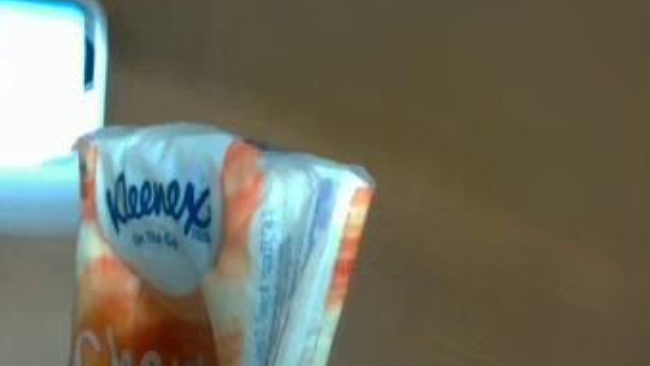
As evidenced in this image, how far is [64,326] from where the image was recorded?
37.2cm

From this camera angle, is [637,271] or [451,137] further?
[637,271]

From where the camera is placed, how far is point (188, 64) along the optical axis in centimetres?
48.1

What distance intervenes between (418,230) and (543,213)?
0.123 meters

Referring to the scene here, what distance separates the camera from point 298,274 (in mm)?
94

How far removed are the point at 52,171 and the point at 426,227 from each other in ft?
0.937

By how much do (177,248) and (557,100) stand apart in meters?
0.489

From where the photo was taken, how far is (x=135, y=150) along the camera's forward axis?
0.100 m

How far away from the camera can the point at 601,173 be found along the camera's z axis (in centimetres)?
56.3

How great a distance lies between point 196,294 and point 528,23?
474 millimetres

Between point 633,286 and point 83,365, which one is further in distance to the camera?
point 633,286

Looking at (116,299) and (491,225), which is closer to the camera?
(116,299)

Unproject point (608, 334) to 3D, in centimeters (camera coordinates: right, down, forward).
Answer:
(22.6, 12.2, 52.8)

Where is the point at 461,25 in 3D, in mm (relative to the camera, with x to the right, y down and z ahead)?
(104, -122, 500)

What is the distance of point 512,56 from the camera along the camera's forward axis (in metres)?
0.515

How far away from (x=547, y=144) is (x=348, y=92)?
17.4 cm

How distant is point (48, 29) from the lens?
14.09 inches

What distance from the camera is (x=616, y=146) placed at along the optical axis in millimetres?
555

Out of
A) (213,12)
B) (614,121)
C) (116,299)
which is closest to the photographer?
(116,299)

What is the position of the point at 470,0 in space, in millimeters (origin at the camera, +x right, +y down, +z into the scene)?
(110, -140, 495)

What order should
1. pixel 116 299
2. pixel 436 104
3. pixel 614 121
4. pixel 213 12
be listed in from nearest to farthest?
pixel 116 299, pixel 213 12, pixel 436 104, pixel 614 121

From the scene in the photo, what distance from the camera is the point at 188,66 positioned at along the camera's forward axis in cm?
48.2

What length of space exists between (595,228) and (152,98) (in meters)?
0.393
